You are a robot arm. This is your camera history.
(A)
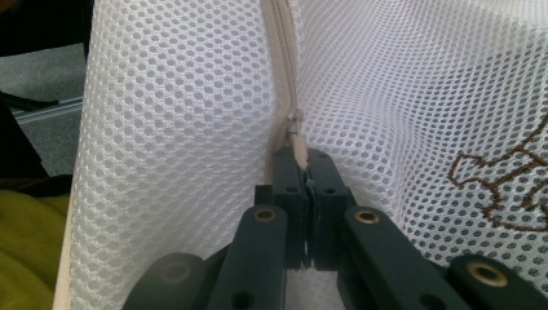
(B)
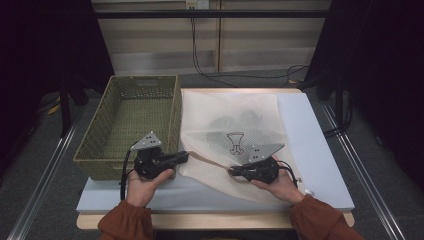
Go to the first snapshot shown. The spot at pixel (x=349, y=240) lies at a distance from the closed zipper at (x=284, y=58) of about 66 millimeters.
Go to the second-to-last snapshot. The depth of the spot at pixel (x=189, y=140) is 88 millimeters.
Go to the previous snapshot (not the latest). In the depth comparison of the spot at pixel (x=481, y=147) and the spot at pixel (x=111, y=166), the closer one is the spot at pixel (x=111, y=166).
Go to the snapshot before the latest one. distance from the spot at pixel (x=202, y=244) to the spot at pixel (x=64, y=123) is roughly 1390 millimeters
